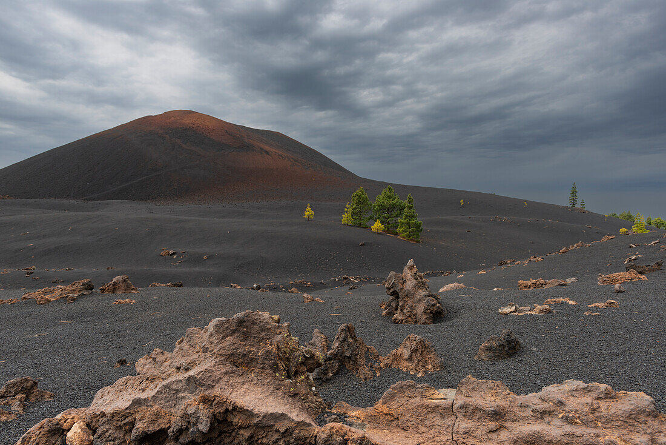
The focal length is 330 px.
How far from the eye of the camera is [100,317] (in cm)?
791

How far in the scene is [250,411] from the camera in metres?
2.69

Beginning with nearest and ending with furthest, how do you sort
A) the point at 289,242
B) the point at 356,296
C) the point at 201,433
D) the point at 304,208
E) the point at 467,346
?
1. the point at 201,433
2. the point at 467,346
3. the point at 356,296
4. the point at 289,242
5. the point at 304,208

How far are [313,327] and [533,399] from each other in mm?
4451

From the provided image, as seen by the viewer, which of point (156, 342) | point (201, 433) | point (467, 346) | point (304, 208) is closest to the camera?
point (201, 433)

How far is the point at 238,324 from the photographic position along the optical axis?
343 cm

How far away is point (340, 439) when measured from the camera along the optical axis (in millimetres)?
2467

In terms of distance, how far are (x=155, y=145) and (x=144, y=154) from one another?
460 cm

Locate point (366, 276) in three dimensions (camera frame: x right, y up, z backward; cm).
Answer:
(196, -315, -1934)

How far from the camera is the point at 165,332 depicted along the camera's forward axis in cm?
681

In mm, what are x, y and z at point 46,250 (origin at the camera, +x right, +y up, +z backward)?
(-18737, -1800, -21719)

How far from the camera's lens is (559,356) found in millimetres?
4180

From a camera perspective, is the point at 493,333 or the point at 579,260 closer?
the point at 493,333

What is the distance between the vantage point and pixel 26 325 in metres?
7.31

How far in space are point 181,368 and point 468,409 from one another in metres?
2.61

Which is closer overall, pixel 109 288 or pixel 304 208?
pixel 109 288

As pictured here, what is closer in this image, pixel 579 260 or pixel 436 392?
pixel 436 392

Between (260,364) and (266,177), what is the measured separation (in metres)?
71.4

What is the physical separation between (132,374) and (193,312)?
3910mm

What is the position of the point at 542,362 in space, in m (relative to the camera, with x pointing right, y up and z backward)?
(2.55, -1.71, -4.06)

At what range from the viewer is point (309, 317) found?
7.53m

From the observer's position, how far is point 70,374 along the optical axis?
4629 mm

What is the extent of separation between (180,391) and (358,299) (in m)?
7.63
